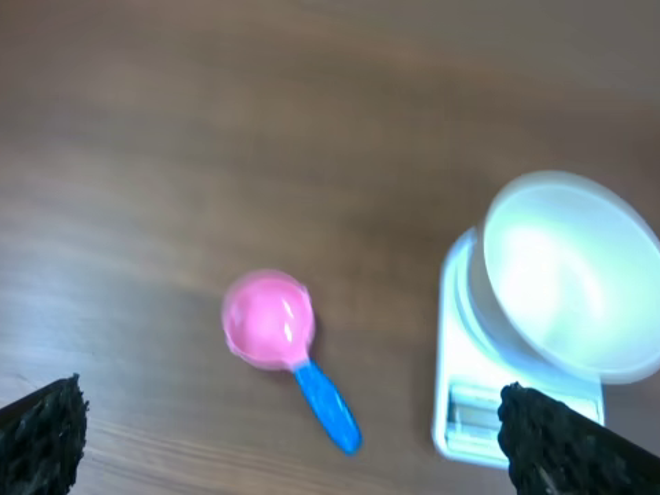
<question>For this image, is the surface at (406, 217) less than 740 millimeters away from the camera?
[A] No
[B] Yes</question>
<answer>B</answer>
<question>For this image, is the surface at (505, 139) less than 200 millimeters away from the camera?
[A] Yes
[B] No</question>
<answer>B</answer>
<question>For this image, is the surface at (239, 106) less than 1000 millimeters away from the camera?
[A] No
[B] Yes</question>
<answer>B</answer>
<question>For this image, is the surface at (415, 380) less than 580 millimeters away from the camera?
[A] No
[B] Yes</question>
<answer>B</answer>
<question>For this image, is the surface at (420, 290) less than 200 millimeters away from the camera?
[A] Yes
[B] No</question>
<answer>B</answer>
